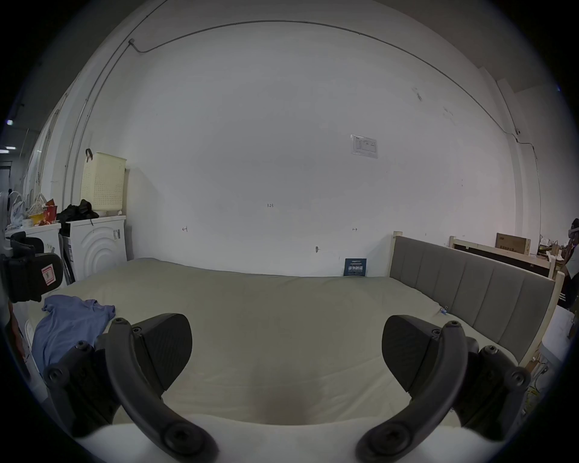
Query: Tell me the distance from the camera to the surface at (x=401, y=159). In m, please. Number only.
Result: 1.121
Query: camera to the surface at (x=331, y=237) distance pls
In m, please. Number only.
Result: 1.164
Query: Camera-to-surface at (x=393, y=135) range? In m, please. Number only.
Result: 1.097
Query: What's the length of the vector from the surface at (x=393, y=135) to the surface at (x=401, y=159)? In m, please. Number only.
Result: 0.210
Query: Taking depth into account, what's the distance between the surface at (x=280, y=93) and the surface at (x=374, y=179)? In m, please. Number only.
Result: 0.972
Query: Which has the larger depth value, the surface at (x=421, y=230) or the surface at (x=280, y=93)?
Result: surface at (x=421, y=230)
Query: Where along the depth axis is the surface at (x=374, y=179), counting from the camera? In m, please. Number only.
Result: 1.133
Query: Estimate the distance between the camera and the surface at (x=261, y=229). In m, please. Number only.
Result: 1.137
